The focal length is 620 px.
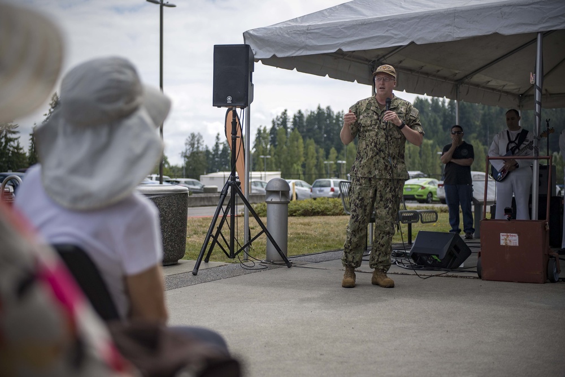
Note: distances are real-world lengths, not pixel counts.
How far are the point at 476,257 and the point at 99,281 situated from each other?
7.99 meters

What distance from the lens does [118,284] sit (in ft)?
5.18

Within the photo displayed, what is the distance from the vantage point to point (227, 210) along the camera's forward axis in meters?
7.77

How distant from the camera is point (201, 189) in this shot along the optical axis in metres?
45.4

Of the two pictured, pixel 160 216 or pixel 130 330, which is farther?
pixel 160 216

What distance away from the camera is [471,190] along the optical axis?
10805mm

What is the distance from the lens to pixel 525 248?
6254 mm

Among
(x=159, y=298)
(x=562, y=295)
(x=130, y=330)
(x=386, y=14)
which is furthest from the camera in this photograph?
(x=386, y=14)

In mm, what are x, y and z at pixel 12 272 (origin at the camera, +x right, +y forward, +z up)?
(-379, 866, -117)

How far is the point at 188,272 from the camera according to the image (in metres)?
7.15

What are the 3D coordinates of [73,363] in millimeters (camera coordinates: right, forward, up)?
(-309, 910, -258)

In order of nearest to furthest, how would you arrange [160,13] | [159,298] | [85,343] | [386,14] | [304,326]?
[85,343] < [159,298] < [304,326] < [386,14] < [160,13]

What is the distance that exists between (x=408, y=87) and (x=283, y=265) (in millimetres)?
4031

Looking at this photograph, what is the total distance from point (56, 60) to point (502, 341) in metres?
3.75

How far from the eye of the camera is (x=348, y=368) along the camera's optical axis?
3.52 m

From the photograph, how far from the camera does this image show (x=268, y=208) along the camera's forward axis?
8.12 meters

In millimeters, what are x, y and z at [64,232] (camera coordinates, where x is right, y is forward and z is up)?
(-532, 1503, -106)

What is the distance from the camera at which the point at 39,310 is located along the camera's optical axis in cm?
89

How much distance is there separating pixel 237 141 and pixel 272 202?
916 mm

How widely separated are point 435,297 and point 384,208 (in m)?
1.00

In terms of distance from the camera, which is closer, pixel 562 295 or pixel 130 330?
pixel 130 330

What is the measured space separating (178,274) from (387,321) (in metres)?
3.01

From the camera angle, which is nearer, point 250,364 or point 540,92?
point 250,364
